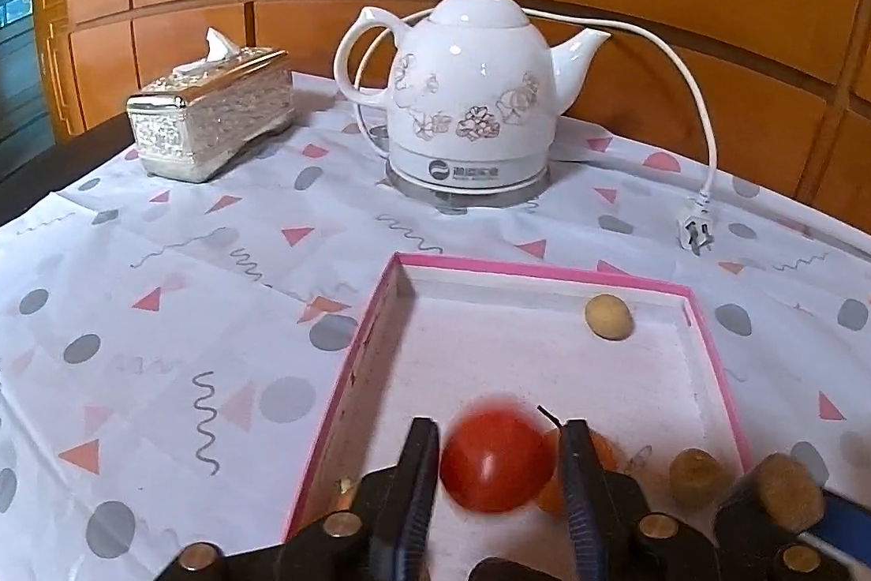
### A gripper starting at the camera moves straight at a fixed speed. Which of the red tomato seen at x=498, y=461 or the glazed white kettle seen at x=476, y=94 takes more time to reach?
the glazed white kettle

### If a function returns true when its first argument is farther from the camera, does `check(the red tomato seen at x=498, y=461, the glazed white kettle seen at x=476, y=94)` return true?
no

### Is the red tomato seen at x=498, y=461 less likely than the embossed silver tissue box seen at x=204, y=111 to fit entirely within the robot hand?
no

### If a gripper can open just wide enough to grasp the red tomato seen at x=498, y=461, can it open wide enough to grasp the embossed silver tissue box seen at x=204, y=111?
no

